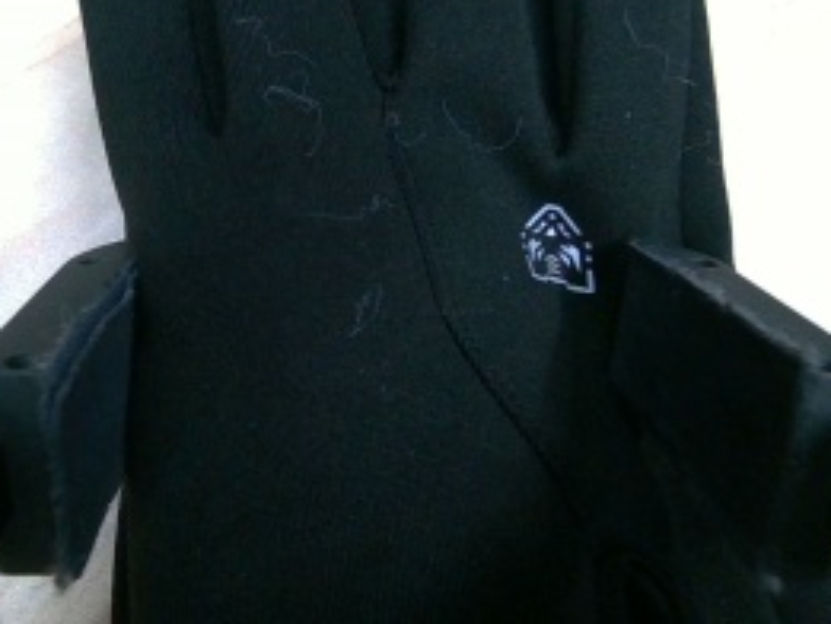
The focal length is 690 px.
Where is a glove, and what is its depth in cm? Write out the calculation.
Location: (402, 58)
Edge pixels: (128, 240), (727, 240)
Span in pixels = 727 - 128 = 599 px
True span ~ 8.5 cm
Depth = focal length * true span / span in pixels = 690 * 8.5 / 599 = 9.8 cm
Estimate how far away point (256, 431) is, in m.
0.085
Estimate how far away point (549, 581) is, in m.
0.084
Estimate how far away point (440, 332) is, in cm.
8.8
